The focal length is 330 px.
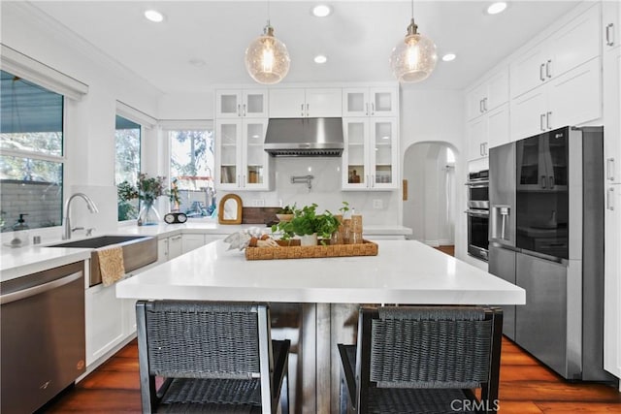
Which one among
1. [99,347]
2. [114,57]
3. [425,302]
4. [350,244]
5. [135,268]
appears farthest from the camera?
[114,57]

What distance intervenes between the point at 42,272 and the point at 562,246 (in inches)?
124

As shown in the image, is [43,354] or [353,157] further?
[353,157]

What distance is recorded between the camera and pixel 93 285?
86.4 inches

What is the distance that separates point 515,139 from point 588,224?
125cm

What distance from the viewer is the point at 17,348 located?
1.62m

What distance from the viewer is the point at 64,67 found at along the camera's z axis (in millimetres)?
2709

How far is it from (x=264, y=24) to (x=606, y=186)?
266 cm

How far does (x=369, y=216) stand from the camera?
13.5ft

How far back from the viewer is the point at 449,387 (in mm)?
889

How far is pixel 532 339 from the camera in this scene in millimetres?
2467

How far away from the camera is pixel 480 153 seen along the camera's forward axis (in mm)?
3686

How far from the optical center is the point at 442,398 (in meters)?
1.02

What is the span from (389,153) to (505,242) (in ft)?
5.29

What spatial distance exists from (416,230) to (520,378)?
18.1 feet

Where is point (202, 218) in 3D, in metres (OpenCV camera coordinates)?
(-1.47, 0.16, 4.43)

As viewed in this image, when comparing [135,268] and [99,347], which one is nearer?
[99,347]

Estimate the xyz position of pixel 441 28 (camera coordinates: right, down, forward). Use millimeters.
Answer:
(1068, -1461, 2666)

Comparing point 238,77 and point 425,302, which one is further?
point 238,77

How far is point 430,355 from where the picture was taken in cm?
87

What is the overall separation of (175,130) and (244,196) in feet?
4.35

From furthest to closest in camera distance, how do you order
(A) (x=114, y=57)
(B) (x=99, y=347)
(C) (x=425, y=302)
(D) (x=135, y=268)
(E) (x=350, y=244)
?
(A) (x=114, y=57) > (D) (x=135, y=268) > (B) (x=99, y=347) > (E) (x=350, y=244) > (C) (x=425, y=302)

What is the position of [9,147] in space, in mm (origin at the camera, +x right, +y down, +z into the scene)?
(-2142, -421, 2316)
